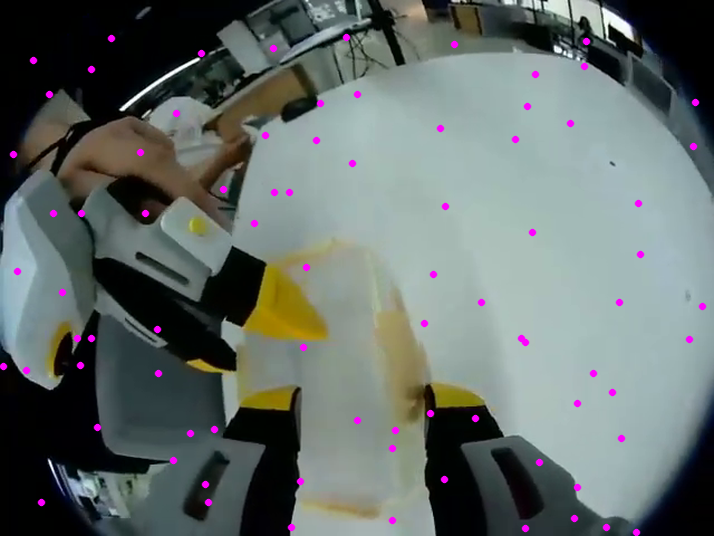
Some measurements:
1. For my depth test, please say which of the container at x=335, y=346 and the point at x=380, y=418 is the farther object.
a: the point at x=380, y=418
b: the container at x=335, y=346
b
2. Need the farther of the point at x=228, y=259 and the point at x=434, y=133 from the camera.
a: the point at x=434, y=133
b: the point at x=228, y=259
a
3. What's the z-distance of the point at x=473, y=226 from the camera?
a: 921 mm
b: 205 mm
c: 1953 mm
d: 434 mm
b
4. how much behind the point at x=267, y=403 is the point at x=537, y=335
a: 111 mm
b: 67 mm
b
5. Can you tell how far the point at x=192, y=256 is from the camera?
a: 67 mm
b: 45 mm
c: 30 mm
a
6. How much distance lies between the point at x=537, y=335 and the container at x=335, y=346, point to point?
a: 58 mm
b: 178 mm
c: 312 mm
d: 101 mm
b
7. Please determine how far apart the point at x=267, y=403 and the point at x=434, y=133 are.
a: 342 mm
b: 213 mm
a
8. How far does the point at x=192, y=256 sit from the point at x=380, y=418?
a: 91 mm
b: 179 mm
b
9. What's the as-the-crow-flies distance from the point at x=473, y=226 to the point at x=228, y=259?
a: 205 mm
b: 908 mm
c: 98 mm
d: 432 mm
a
